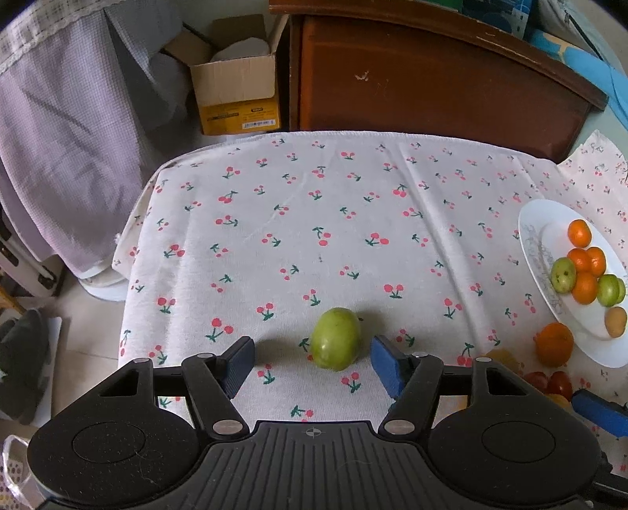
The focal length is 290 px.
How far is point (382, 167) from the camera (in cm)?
26.9
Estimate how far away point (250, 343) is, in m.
0.14
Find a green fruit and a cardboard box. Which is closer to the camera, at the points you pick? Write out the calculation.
Green fruit: at (336, 338), depth ~ 14.8 cm
Cardboard box: at (236, 90), depth ~ 35.5 cm
Comparison: 14.8 < 35.5
Closer to the camera: green fruit
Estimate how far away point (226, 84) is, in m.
0.34
